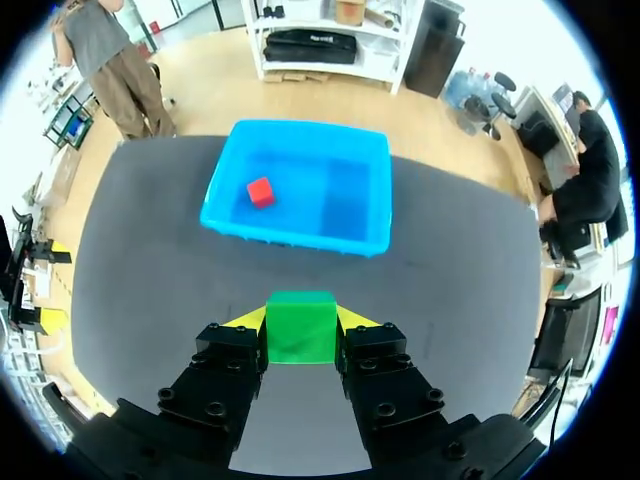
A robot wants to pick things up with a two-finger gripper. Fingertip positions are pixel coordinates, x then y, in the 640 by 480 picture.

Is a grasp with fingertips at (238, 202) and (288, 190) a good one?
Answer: No

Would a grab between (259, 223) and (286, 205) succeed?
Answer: No

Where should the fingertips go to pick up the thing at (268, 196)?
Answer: [[247, 203], [279, 190]]

